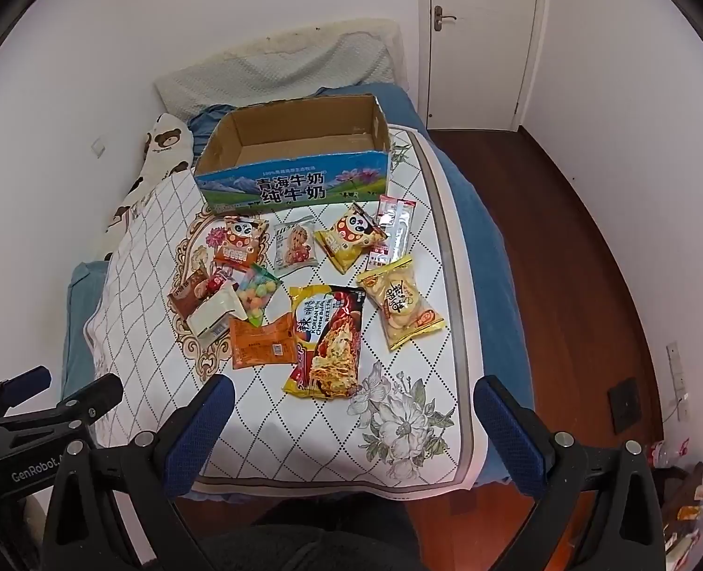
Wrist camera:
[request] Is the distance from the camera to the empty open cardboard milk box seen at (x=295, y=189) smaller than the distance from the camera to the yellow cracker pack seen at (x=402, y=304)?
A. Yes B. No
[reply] B. No
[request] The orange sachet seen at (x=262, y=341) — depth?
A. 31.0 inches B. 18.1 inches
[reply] B. 18.1 inches
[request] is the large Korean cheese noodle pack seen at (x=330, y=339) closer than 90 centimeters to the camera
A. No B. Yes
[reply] B. Yes
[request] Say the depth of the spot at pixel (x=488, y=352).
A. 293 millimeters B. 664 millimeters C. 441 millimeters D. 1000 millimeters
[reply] C. 441 millimeters
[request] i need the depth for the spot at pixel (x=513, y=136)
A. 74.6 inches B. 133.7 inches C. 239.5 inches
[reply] A. 74.6 inches
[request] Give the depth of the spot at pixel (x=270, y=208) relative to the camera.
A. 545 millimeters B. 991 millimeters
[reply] A. 545 millimeters
